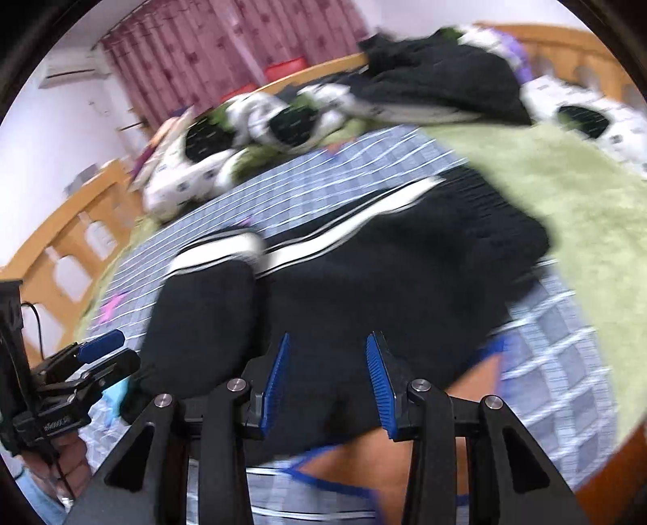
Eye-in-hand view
The depth of the point at column 157, row 214 is twenty-seven inches.
A string stretched from the point at column 311, row 142 to the point at column 277, row 141 would measure four inches.
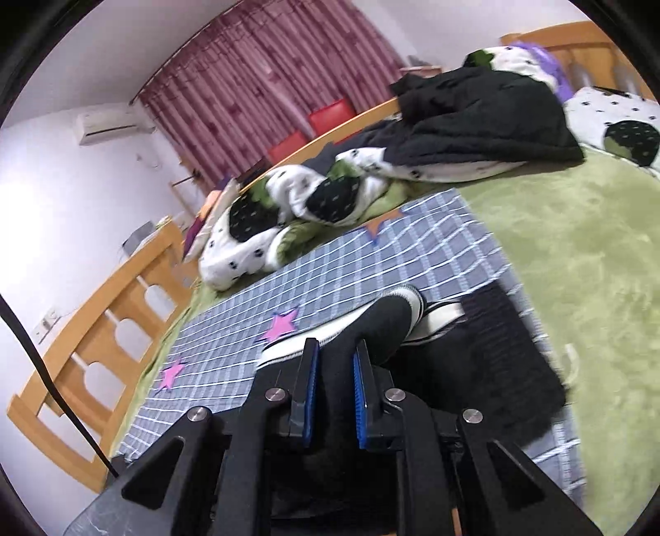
The depth of the point at column 154, row 316 is thirty-seven inches.
A string stretched from the point at column 154, row 316 to the point at column 307, row 221 would measure thirty-three inches.
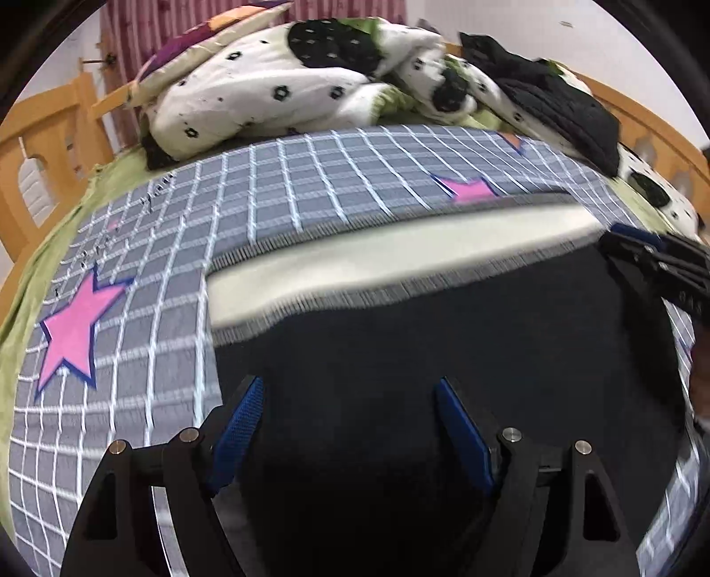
The depth of the point at column 411, row 463 is four inches.
A string stretched from the point at column 431, row 92 to the point at column 339, row 93 would measure eight inches.
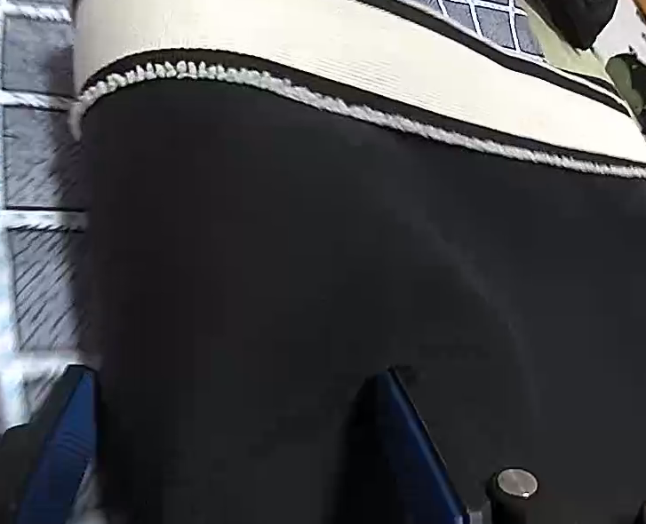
The depth of the point at column 138, row 437 is four inches.
A string stretched from the point at column 138, row 437 to the point at column 84, row 344 would measure one inch.
